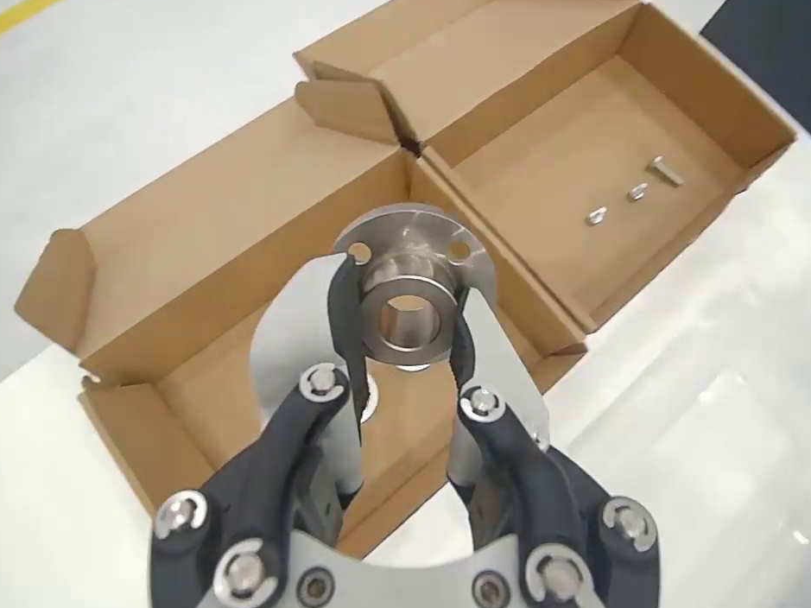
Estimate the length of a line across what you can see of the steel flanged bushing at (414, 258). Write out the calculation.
True size ≈ 5.1 cm
Opposite edges: (398, 204), (445, 357)
Size in the image = sqrt((445 - 398)^2 + (357 - 204)^2) = 160 px
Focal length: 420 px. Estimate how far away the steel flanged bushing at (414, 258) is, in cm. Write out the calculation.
Distance = focal length * true size / size in the image = 420 * 5.1 / 160 = 13.4 cm
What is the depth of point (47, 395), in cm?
35.4
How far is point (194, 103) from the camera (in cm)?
122.4
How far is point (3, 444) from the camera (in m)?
0.339
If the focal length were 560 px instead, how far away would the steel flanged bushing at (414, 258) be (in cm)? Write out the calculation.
Distance = focal length * true size / size in the image = 560 * 5.1 / 160 = 17.9 cm
